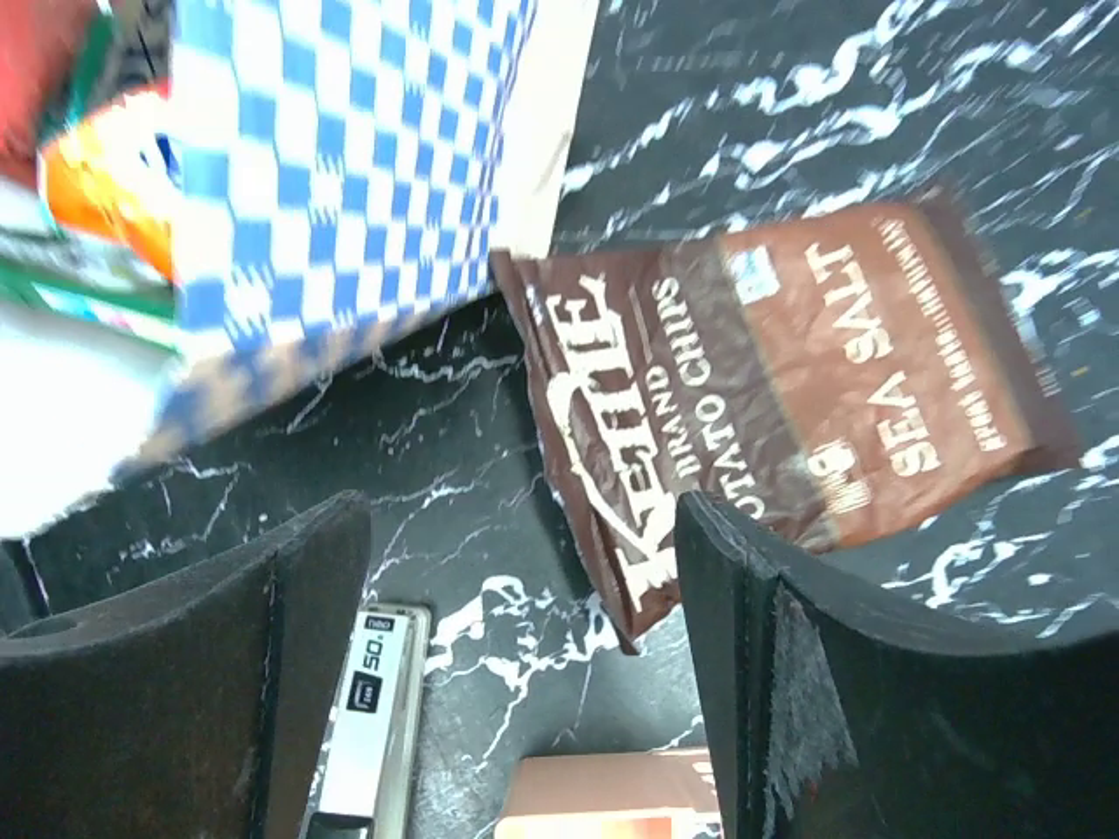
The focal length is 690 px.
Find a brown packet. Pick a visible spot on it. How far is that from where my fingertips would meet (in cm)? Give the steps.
Where the fingertips would meet: at (523, 503), depth ≈ 14.9 cm
Brown packet: at (829, 371), depth ≈ 33.1 cm
Forward = object depth - fingertip depth = 33.1 - 14.9 = 18.2 cm
Right of the fingertips ≈ 13.8 cm
Down from the fingertips ≈ -4.3 cm
Distance = √(forward² + right² + down²) = √(18.2² + 13.8² + (-4.3)²) = 23.2 cm
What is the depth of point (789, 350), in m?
0.335
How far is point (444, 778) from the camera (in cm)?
32.0
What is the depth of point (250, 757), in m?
0.092
